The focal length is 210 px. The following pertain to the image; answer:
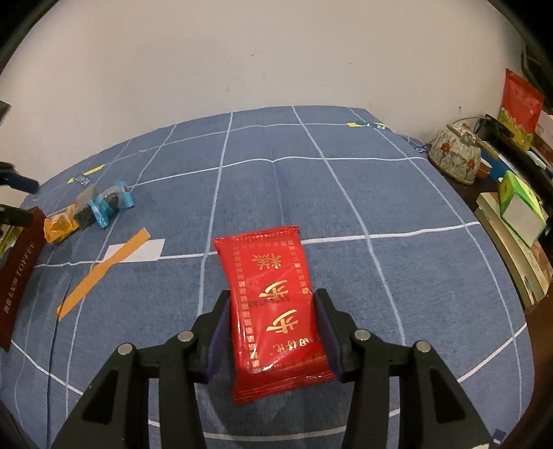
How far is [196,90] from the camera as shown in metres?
0.343

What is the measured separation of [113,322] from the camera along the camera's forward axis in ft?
0.388

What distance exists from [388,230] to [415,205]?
0.056 meters

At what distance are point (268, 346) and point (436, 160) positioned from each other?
500 mm

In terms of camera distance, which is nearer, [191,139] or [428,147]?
[191,139]

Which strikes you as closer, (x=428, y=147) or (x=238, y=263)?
(x=238, y=263)

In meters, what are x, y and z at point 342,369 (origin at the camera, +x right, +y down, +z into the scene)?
(0.025, 0.047, 0.062)

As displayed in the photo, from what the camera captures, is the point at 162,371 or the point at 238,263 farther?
the point at 238,263

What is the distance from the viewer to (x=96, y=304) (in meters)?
0.127

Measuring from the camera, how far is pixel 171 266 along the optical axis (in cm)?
15.0

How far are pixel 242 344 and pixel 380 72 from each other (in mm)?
542

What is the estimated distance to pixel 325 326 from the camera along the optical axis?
0.089m

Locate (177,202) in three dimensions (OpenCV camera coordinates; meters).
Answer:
(-0.097, -0.037, 0.201)

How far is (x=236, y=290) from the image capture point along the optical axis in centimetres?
11.6

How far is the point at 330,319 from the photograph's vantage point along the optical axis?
87 millimetres

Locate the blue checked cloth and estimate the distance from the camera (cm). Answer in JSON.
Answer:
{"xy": [346, 193], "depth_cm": 19.0}

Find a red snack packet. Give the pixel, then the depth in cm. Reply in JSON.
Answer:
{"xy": [273, 307], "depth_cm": 11.0}

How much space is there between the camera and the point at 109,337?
11.0 centimetres

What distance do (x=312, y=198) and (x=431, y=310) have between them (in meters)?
0.137
